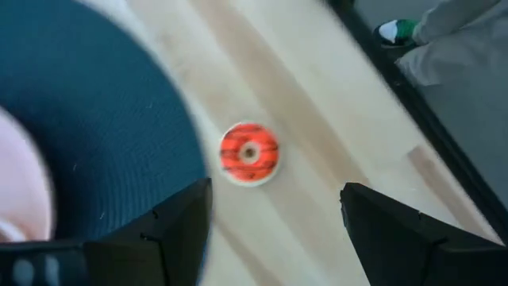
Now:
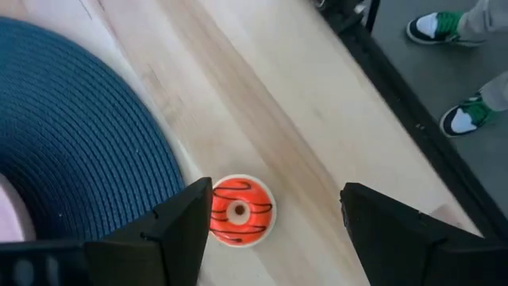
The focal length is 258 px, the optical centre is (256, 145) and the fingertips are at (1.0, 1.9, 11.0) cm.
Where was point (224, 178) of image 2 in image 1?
[235, 124]
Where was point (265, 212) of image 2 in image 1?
[273, 153]
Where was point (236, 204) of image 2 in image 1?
[247, 148]
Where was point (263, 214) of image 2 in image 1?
[271, 155]
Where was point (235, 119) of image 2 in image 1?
[243, 76]
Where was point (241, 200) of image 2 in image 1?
[251, 143]
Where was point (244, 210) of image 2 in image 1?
[253, 152]
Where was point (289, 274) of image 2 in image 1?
[294, 209]
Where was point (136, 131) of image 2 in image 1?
[149, 88]
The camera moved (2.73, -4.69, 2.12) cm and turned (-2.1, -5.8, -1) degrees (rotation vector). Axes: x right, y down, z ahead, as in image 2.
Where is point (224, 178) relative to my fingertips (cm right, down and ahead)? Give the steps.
In image 1: (235, 124)
Lens distortion: small
Without the rotation = (235, 124) rotated by (2.1, 5.8, 1) degrees = (262, 114)
Parallax in y = 114 - 178 = -64 px
Pixels from centre = 114 - 145 = -31 px
Depth = (focal length * move down - pixels from centre * move ahead) / parallax = (258 * (-4.69) - (-31) * 2.12) / (-64) = (-1210.02 - (-65.72)) / (-64) = -1144.3 / (-64) = 17.9 cm
Right of the camera = (x - centre x) * depth / focal length = (224 - 256) * 17.9 / 258 = -2.2 cm
Down from the camera = (y - centre y) * depth / focal length = (178 - 145) * 17.9 / 258 = 2.3 cm
From the fingertips = (right, down, depth) - fingertips = (-2.2, 2.3, 17.9) - (1.0, 1.9, 11.0) = (-3.2, 0.4, 6.9) cm
Would closing now pinch that exact spot? no
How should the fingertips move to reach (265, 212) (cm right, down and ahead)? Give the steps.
In image 1: (273, 153)
Lens distortion: small
Without the rotation = (273, 153) rotated by (2.1, 5.8, 1) degrees = (299, 144)
Parallax in y = 144 - 212 = -68 px
Pixels from centre = 144 - 145 = -1 px
Depth = (focal length * move down - pixels from centre * move ahead) / parallax = (258 * (-4.69) - (-1) * 2.12) / (-68) = (-1210.02 - (-2.12)) / (-68) = -1207.9 / (-68) = 17.8 cm
Right of the camera = (x - centre x) * depth / focal length = (265 - 256) * 17.8 / 258 = 0.6 cm
Down from the camera = (y - centre y) * depth / focal length = (212 - 145) * 17.8 / 258 = 4.6 cm
From the fingertips = (right, down, depth) - fingertips = (0.6, 4.6, 17.8) - (1.0, 1.9, 11.0) = (-0.4, 2.7, 6.8) cm
Would closing now pinch that exact spot? no
